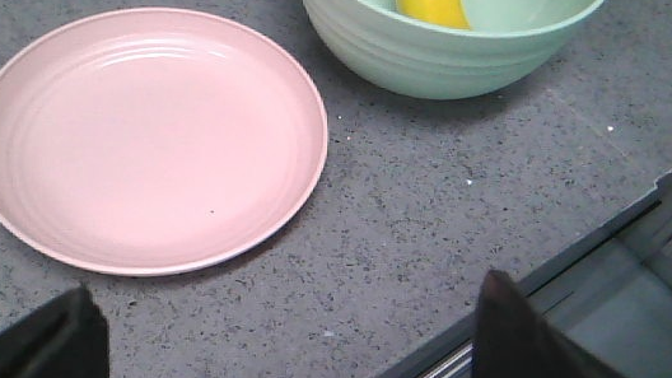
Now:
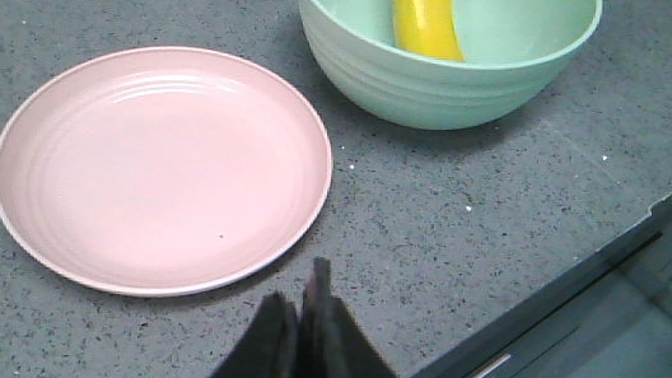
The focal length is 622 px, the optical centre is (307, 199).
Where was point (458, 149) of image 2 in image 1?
[459, 119]
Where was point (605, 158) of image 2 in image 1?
[610, 129]
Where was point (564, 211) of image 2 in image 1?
[567, 185]
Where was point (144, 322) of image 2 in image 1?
[132, 301]
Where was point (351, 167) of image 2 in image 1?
[348, 138]
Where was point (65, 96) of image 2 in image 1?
[46, 60]
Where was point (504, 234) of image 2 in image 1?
[505, 209]
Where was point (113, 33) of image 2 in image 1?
out of view
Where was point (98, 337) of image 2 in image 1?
hidden
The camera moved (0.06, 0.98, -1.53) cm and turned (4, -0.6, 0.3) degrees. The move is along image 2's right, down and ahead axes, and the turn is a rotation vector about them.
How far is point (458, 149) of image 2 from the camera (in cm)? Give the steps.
In image 1: (459, 119)
Lens distortion: small
Without the rotation = (459, 119) rotated by (-4, 0.6, -0.3) degrees = (465, 162)
Shift in y = 162 − 149 = 13 px
Pixels from centre = 162 − 199 = -37 px
Depth = (focal length × move down − pixels from centre × move ahead) / shift = (622 × 0.98 − (-37) × (-1.53)) / 13 = (609.56 − 56.61) / 13 = 552.95 / 13 = 42.5 cm
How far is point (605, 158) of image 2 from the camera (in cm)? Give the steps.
In image 1: (610, 129)
Lens distortion: small
Without the rotation = (610, 129) rotated by (-4, 0.6, -0.3) degrees = (616, 171)
Shift in y = 171 − 158 = 13 px
Pixels from centre = 171 − 199 = -28 px
Depth = (focal length × move down − pixels from centre × move ahead) / shift = (622 × 0.98 − (-28) × (-1.53)) / 13 = (609.56 − 42.84) / 13 = 566.72 / 13 = 43.6 cm
